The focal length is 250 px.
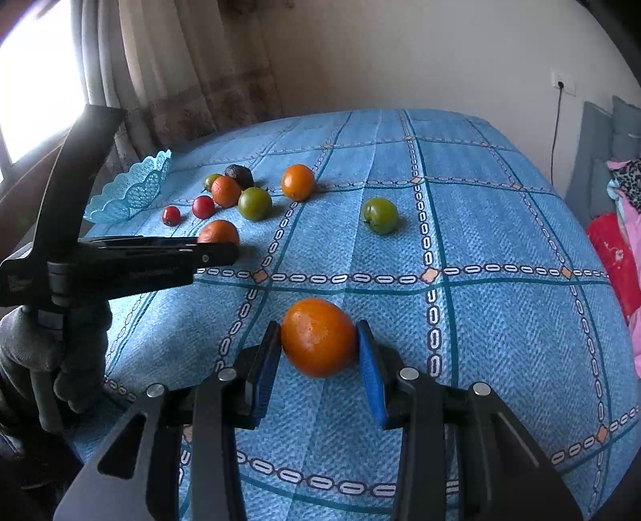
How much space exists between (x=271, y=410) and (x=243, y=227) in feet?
0.587

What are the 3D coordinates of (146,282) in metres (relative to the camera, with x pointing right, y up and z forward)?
(-0.085, -0.009, 0.101)

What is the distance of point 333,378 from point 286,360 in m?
0.030

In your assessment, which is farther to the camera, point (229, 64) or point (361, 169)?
point (229, 64)

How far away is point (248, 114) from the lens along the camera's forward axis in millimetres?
828

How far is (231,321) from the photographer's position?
0.166 meters

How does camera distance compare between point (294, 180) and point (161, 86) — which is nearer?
point (294, 180)

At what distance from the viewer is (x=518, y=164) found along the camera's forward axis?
0.776 feet

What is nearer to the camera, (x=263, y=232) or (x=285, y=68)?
(x=263, y=232)

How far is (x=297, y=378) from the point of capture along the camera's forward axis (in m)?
0.130

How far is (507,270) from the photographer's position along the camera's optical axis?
0.135 metres

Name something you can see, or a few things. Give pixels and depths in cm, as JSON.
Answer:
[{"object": "blue checked worktop", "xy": [500, 224], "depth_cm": 16.7}, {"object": "curtain", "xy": [168, 80], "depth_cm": 50.3}, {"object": "light blue lattice basket", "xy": [130, 192], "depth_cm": 28.3}]

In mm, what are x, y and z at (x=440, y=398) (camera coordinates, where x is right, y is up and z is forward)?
(37, -41, 60)

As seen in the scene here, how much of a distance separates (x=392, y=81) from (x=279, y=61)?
1.853 feet

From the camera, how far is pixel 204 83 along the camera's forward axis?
2.020 ft

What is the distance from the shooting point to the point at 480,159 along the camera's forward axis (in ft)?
0.830

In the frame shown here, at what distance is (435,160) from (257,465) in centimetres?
33.7

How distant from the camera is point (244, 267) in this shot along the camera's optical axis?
20.3cm
